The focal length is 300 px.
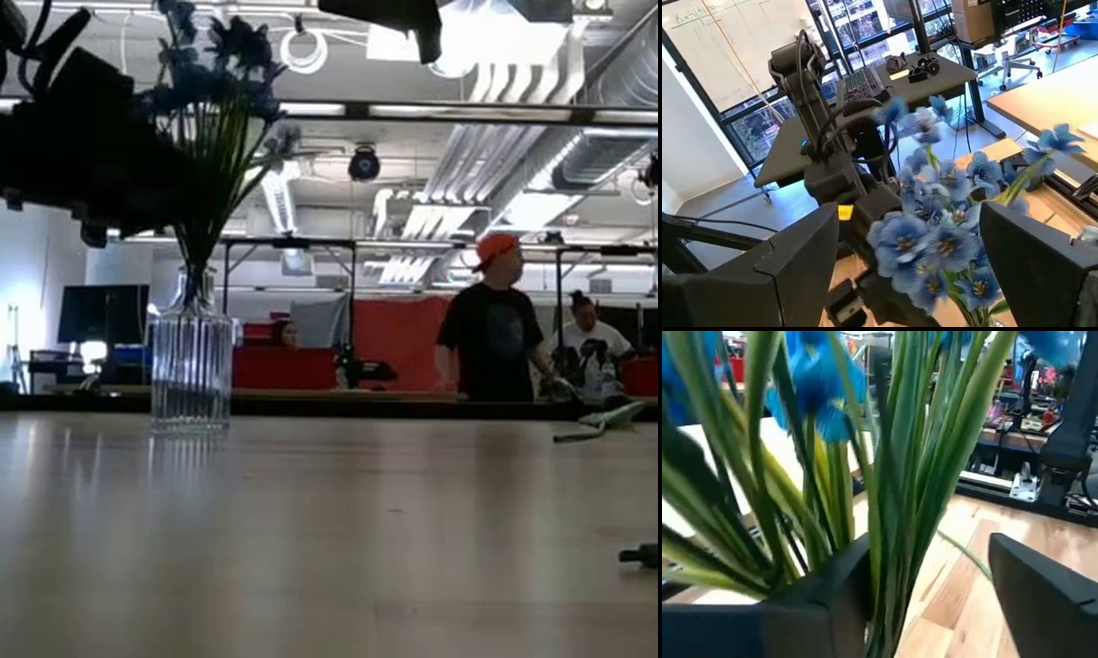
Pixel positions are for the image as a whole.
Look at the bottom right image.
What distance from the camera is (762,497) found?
0.095 meters

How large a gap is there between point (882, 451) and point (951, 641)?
0.261 meters

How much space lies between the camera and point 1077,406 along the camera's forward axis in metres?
0.491

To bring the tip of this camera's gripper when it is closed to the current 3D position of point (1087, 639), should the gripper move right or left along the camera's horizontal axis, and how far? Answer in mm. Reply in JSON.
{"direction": "right", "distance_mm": 19}

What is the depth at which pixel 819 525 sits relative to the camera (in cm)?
10.3

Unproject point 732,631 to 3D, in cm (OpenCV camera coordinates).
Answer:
(-1.7, 1.6, 3.6)

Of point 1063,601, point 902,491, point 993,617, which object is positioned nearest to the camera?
point 1063,601

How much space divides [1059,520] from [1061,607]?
0.576 metres

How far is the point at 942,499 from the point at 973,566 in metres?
0.337

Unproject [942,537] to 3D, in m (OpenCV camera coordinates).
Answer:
(0.101, 0.069, 0.465)

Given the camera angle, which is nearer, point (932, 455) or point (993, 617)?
point (932, 455)

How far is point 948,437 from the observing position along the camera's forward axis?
0.085 metres

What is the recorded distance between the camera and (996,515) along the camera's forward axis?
553 millimetres

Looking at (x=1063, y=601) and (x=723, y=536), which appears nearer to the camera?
(x=1063, y=601)

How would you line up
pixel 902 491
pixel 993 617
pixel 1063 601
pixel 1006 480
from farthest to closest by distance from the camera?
pixel 1006 480, pixel 993 617, pixel 902 491, pixel 1063 601

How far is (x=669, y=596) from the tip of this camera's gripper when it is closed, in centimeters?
33.6

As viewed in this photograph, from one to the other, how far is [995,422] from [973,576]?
150.0cm

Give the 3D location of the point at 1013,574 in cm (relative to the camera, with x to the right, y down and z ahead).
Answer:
(3.8, 2.3, 8.1)

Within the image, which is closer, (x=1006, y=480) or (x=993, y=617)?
(x=993, y=617)

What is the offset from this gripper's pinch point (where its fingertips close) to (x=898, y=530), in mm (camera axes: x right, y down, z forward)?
(-16, -9, -21)

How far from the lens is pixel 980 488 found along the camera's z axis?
63.5cm

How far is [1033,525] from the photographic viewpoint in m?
0.521

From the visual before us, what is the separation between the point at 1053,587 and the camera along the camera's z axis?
0.063 metres

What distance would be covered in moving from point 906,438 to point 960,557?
1.198 ft

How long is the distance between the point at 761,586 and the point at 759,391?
6.2cm

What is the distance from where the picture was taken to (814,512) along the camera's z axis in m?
0.101

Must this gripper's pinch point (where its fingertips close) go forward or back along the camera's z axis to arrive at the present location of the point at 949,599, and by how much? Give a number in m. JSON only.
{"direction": "forward", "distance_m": 0.227}
